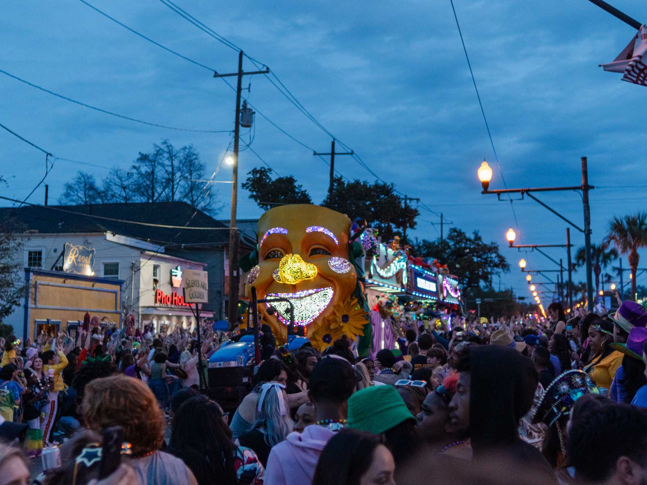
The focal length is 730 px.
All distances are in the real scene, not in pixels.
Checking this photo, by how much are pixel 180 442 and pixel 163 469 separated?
0.89 metres

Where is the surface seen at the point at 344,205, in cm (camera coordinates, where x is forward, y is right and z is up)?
(4080, 119, 204)

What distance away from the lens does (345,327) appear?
1527cm

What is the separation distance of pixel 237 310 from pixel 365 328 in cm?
1102

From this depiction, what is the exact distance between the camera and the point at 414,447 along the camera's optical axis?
10.7 feet

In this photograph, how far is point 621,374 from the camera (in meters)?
4.92

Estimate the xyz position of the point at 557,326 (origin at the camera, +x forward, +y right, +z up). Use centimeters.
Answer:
(1110, 355, -127)

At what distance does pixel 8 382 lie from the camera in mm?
10396

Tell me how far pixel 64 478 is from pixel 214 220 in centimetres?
3943

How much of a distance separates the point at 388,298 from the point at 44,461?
2157 cm

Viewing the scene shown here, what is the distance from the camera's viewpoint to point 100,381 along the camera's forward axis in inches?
131

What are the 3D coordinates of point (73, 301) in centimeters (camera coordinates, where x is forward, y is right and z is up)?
(2810, -954, -226)

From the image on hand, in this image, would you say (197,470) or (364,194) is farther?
(364,194)

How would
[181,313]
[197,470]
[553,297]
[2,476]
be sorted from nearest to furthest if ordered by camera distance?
[2,476] < [197,470] < [181,313] < [553,297]

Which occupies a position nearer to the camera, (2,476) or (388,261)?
(2,476)

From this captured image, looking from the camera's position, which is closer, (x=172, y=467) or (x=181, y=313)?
(x=172, y=467)

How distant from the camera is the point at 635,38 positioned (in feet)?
26.1

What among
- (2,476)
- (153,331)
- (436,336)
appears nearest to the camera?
(2,476)

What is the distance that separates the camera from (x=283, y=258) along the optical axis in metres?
16.0

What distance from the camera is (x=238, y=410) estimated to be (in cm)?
572

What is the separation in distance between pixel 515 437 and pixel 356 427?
74 cm

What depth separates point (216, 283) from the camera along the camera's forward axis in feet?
132

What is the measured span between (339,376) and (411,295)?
2747 cm
